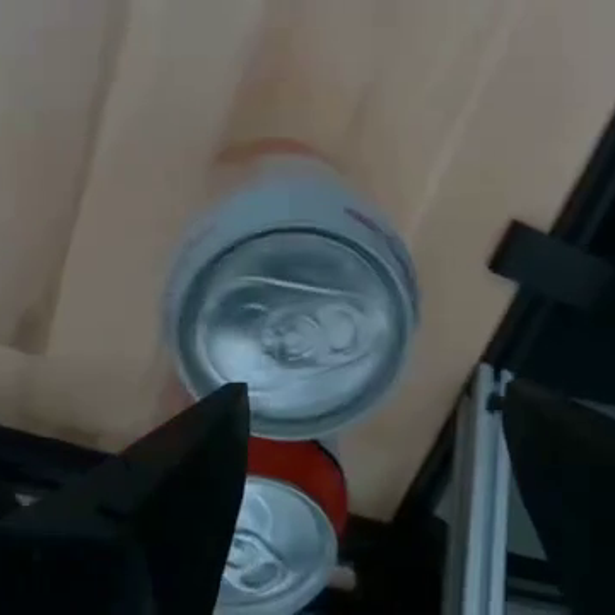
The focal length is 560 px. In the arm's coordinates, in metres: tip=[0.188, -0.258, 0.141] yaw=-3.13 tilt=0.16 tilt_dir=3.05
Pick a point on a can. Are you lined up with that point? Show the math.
Can: at (291, 296)
Where the gripper would land: (348, 359)
Error right in the picture ≈ -0.013 m
Error up in the picture ≈ 0.016 m
Picture right, in the arm's axes = (cos(yaw), sin(yaw)) = (cos(-3.13), sin(-3.13)) = (-1.000, -0.012)
Picture up, in the arm's axes = (-sin(yaw), cos(yaw)) = (0.012, -1.000)
Move = error right × picture right + error up × picture up = -0.013 × (-1.000, -0.012) + 0.016 × (0.012, -1.000) = (0.013, -0.016) m
Target = tip + move = (0.188, -0.258) + (0.013, -0.016) = (0.201, -0.274) m
Length of the move = √(0.013² + (-0.016)²) = 0.021 m
Lined up (within 0.02 m)? 0.021 ≥ 0.02, so no
